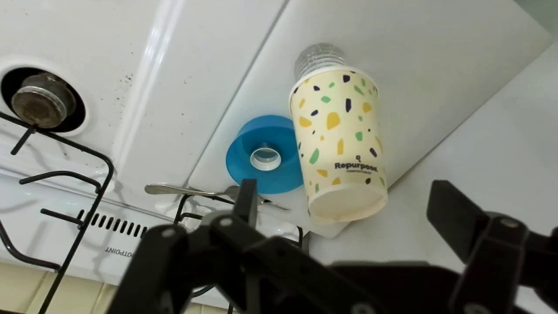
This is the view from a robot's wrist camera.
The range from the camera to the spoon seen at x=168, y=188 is 52.5 cm.
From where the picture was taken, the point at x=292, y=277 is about 8.1 cm away.
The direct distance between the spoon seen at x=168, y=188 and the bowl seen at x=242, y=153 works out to 15.8 cm.
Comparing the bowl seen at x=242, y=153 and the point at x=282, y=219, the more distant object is the point at x=282, y=219.
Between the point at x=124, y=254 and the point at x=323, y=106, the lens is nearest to the point at x=323, y=106.
